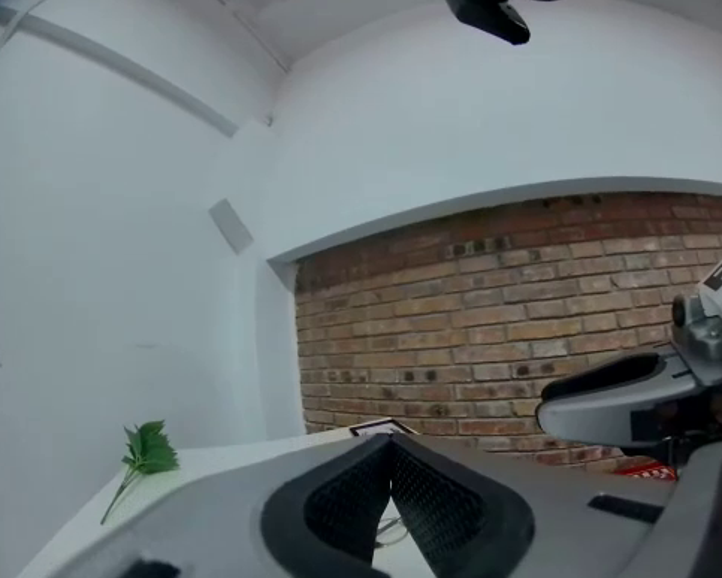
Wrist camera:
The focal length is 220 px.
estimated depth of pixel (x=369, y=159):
79.6 centimeters.
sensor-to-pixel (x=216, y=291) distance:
87.8 centimeters.
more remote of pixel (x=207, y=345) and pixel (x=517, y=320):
Pixel (x=207, y=345).
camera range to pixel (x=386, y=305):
81.0 centimeters.
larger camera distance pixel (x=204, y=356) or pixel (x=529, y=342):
Pixel (x=204, y=356).
